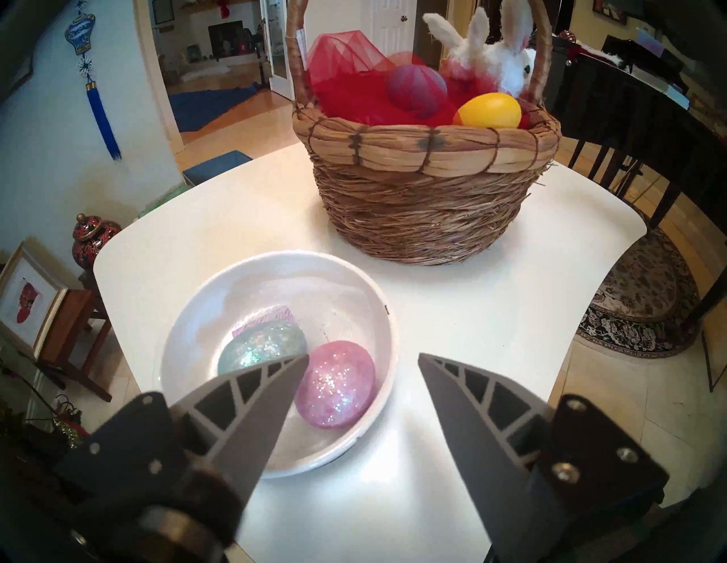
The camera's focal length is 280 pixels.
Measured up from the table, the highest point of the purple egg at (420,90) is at 6 inches.
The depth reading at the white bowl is 8 inches.
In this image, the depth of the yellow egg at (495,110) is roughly 7 inches.
